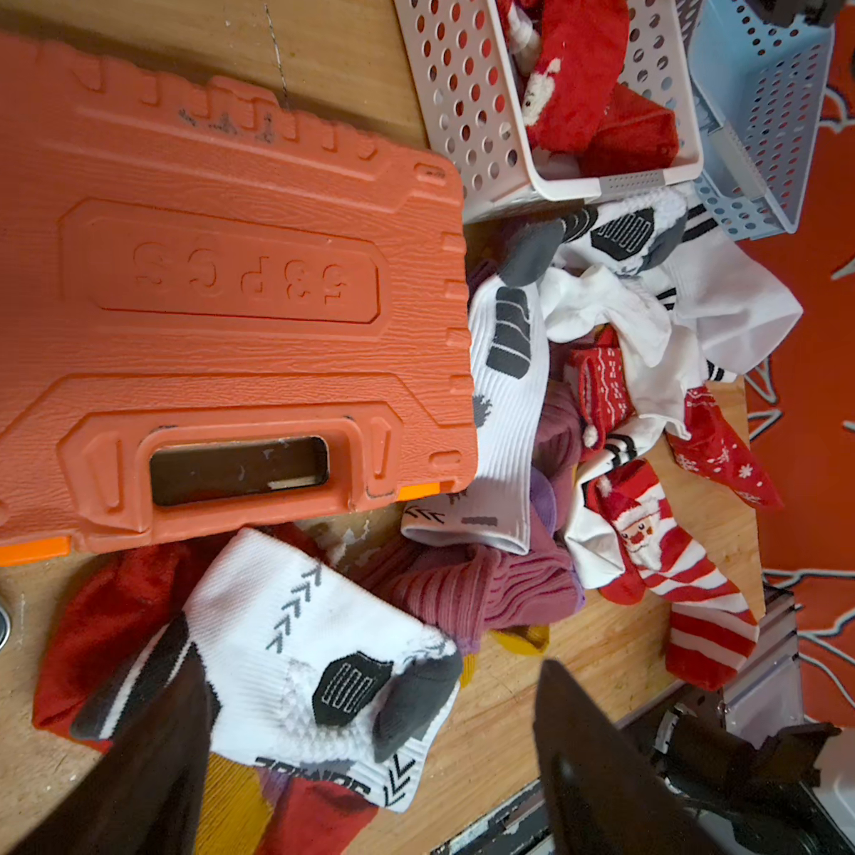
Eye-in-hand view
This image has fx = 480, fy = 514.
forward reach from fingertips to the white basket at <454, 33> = 29.8 centimetres
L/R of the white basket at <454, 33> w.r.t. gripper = Right
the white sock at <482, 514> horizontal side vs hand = Right
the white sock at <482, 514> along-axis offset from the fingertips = 18.3 centimetres
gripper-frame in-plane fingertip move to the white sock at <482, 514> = Right: 7.2 centimetres, then down: 10.3 centimetres
